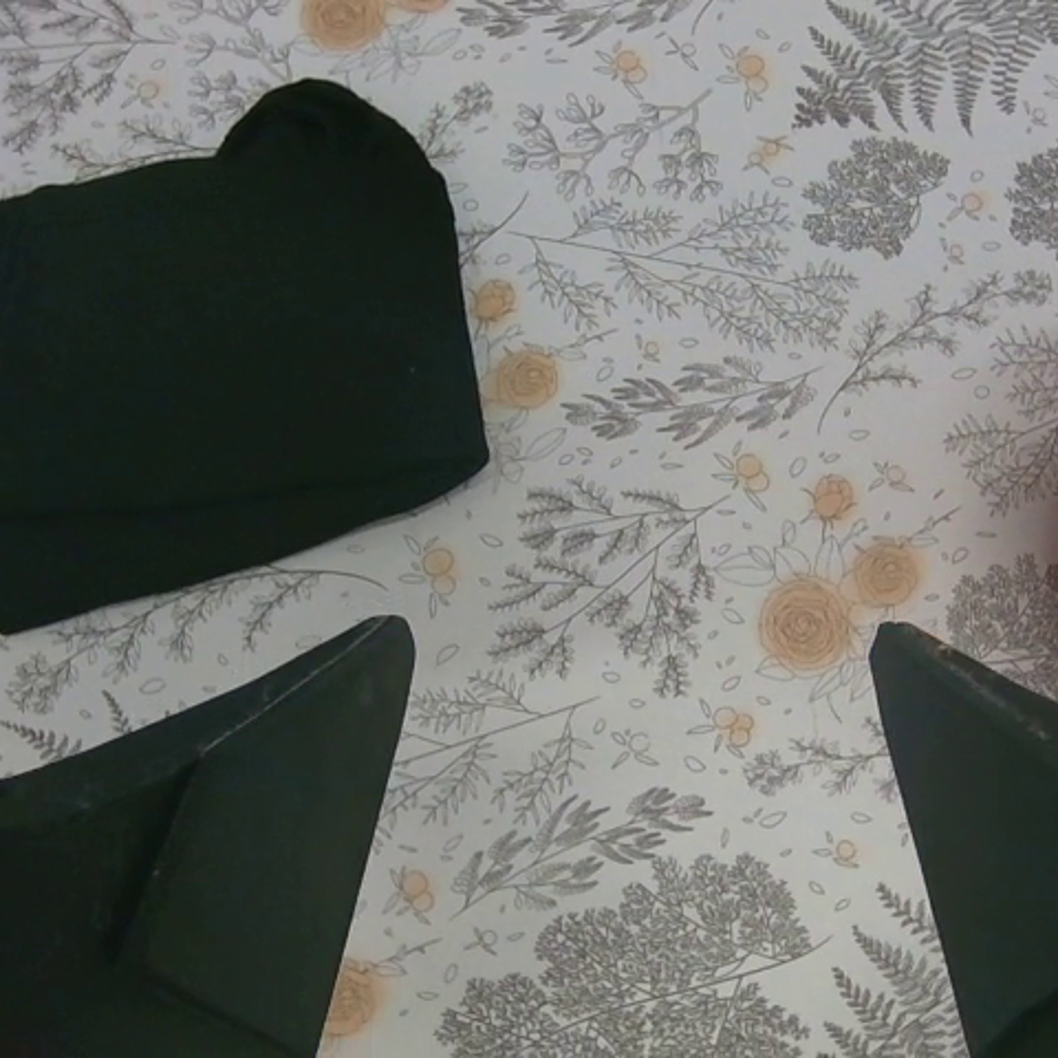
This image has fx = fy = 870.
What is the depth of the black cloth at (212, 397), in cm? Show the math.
Real size ≈ 18.2 cm
Edges: (144, 167), (261, 562)
Size in pixels = √((261 − 144)² + (562 − 167)²) = 412 px
Distance = focal length × real size ÷ size in pixels = 870 × 18.2 ÷ 412 = 38.4 cm
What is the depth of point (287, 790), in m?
0.102
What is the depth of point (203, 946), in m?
0.083
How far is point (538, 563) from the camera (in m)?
0.368
